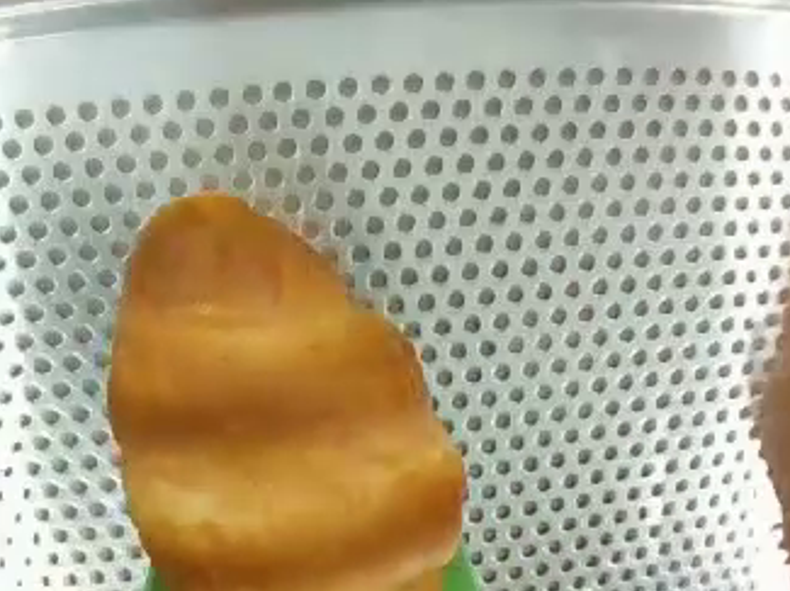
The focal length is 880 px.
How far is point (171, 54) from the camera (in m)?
0.20
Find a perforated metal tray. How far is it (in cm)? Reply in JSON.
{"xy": [594, 181], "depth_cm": 22.2}
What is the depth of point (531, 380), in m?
0.23
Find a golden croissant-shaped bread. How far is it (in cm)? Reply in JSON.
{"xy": [292, 468], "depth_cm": 10.8}
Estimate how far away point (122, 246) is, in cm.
21.8
